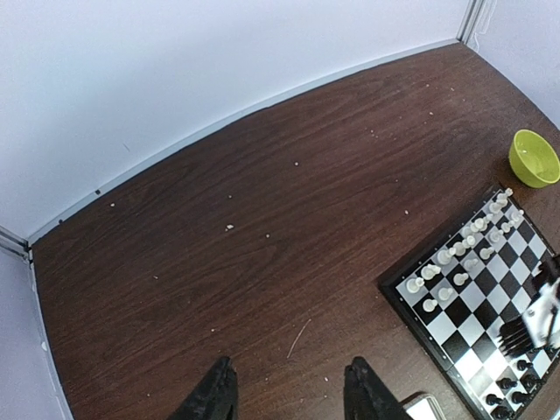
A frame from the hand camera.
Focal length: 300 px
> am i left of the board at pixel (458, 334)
Yep.
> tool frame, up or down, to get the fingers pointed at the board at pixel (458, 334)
The gripper should go down.
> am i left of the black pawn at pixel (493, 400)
Yep.
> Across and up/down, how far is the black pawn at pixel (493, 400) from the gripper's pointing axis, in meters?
It's 0.258 m right and 0.232 m down.
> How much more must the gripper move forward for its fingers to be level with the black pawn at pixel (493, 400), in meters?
Around 0.084 m to go.
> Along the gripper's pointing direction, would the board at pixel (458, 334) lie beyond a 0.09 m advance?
Yep.
